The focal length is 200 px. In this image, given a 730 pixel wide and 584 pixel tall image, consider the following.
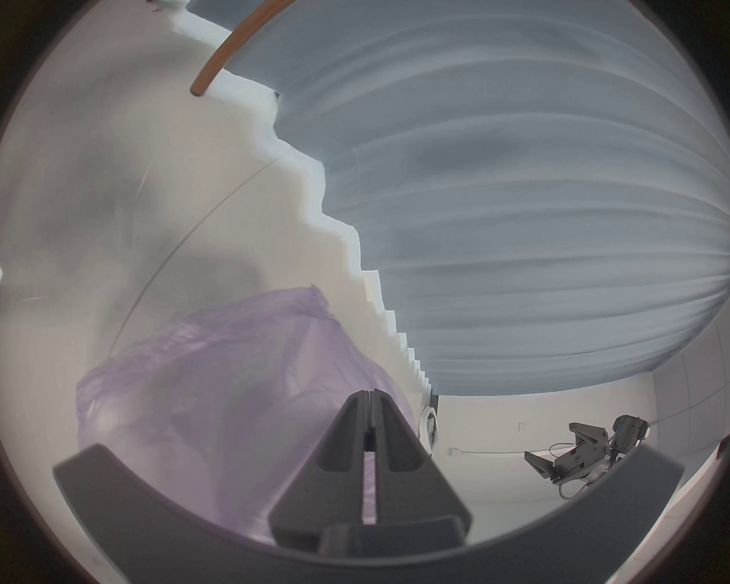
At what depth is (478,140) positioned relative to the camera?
28.3cm

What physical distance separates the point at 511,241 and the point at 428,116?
1.127ft

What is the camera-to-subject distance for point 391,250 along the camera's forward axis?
0.54 meters

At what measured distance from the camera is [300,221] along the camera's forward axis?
1.325 ft

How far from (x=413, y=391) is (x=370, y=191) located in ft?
4.00

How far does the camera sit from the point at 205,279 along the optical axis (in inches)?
8.82

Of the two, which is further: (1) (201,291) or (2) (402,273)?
(2) (402,273)

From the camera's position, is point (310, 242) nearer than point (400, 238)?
Yes

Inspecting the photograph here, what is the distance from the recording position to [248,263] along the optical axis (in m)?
0.29

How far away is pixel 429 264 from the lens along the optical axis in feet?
1.63

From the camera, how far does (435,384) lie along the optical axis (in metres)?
1.52

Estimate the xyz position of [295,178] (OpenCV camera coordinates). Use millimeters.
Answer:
(-152, -254, 388)

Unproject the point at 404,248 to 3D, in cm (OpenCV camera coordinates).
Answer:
(10.7, -11.9, 52.0)

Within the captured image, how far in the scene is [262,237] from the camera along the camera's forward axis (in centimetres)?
31.5

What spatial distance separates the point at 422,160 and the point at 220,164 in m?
0.35

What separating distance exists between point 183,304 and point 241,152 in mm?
268

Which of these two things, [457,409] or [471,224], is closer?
[471,224]

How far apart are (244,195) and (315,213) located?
190 mm

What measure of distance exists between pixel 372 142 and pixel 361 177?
8.4cm

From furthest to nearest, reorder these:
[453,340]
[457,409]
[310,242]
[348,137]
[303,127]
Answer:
[457,409], [453,340], [310,242], [348,137], [303,127]

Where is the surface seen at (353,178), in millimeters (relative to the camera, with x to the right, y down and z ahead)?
(-24, -244, 389)

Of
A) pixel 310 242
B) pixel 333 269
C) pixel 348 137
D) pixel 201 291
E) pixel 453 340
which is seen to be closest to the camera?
pixel 201 291

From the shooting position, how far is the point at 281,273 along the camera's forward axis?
35.3cm
